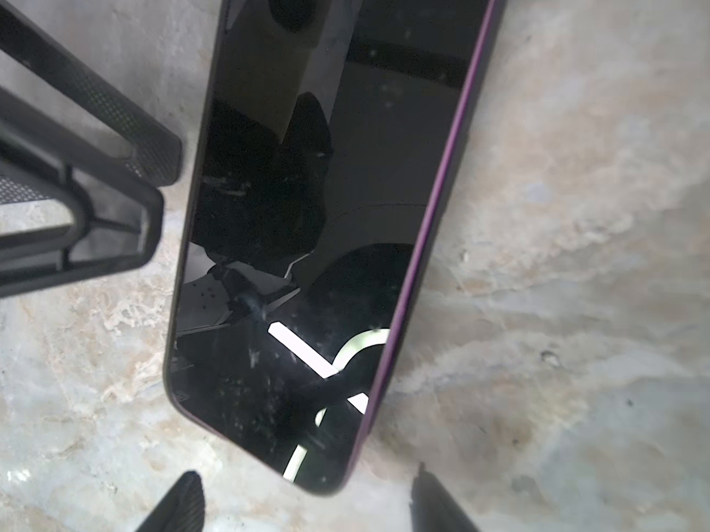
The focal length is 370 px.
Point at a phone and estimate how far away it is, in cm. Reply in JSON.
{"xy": [353, 48], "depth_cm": 9.3}
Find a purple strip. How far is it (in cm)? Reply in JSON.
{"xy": [383, 375], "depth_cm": 10.0}
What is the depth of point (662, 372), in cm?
8.9
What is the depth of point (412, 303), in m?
0.10
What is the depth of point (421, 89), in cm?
8.8
